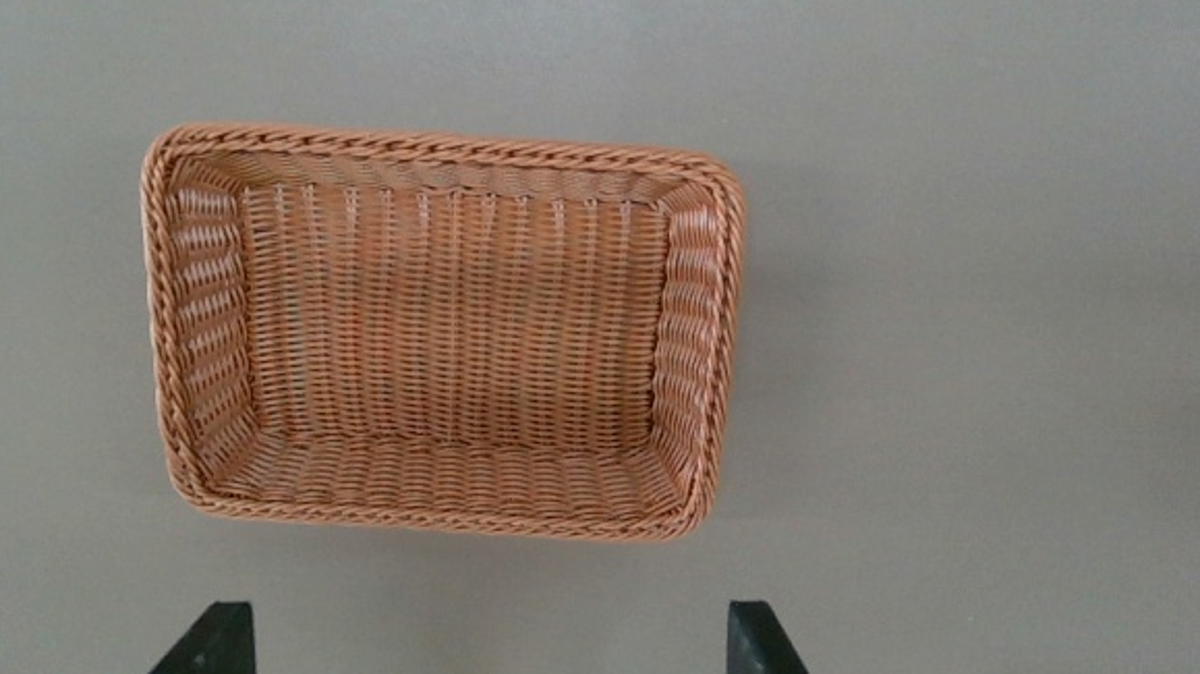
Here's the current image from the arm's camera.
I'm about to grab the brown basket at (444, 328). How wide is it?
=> I'd estimate 238 mm.
